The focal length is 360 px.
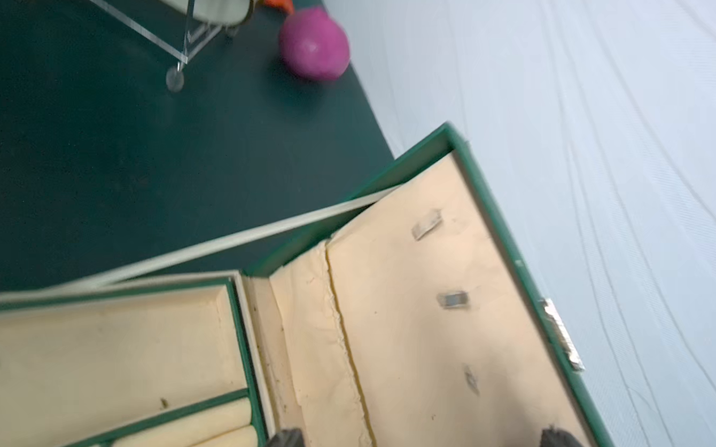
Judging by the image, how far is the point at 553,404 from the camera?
14.7 centimetres

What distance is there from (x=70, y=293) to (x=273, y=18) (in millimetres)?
434

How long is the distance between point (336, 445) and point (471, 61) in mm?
415

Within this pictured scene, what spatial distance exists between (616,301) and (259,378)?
13.39 inches

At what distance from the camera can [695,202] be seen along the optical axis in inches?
10.94

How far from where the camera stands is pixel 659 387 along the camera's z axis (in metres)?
0.304

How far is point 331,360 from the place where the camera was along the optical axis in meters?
0.225

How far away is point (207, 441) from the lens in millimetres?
206

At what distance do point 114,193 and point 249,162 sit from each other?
0.116 metres

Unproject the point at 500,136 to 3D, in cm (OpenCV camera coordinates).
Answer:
(17.3, -9.7, 41.5)

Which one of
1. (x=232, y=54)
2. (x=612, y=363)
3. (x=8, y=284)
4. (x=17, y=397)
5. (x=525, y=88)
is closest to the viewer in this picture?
(x=17, y=397)

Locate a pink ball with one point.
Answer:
(314, 44)

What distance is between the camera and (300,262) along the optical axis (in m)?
0.249

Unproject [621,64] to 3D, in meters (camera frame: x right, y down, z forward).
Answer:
(0.253, -0.143, 0.318)

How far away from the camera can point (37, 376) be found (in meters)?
0.188

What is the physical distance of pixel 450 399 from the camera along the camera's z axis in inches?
7.00

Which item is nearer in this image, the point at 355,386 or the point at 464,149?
the point at 464,149

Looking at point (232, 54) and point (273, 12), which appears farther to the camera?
point (273, 12)
